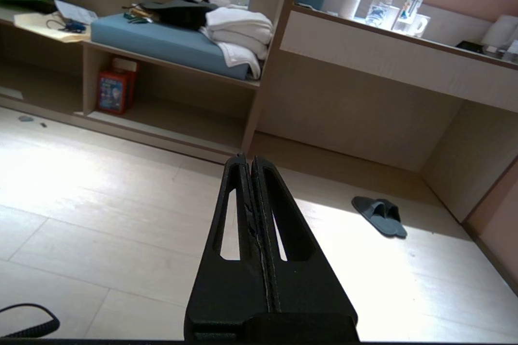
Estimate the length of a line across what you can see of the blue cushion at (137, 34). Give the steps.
Physical span ≈ 57.9 cm
Edges: (92, 23), (223, 57)
Apparent span = √((223 − 92)² + (57 − 23)²) = 135 px
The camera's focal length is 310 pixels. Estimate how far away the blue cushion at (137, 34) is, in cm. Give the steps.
Depth = focal length × physical span ÷ apparent span = 310 × 57.9 ÷ 135 = 133.0 cm
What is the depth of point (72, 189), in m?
1.171
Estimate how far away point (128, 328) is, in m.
0.789
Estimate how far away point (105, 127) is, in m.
1.547
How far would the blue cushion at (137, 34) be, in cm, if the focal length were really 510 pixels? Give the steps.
Depth = focal length × physical span ÷ apparent span = 510 × 57.9 ÷ 135 = 218.7 cm
